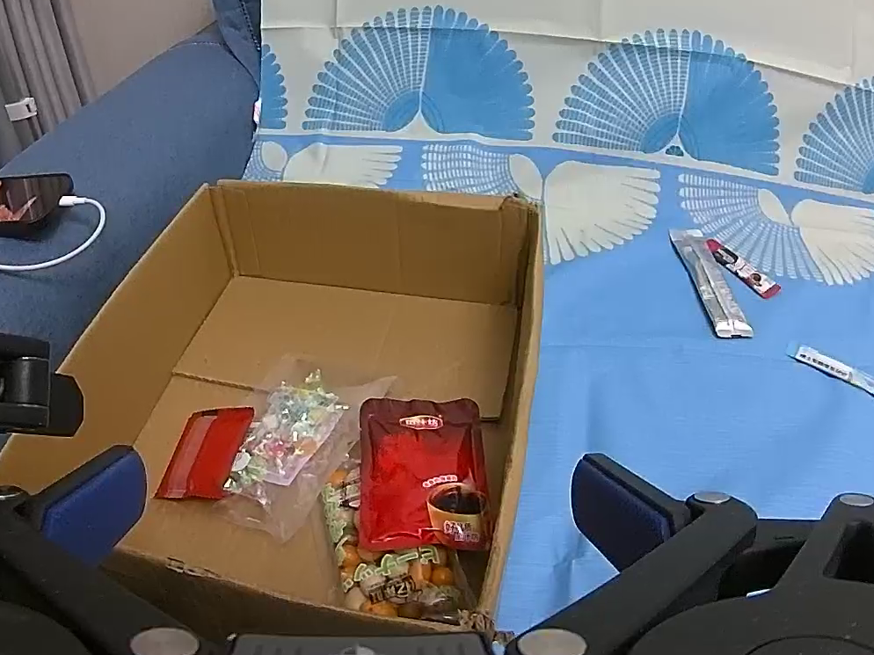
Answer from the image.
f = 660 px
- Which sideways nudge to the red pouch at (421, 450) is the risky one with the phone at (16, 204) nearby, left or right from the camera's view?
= left
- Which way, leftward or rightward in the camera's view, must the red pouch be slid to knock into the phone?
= leftward
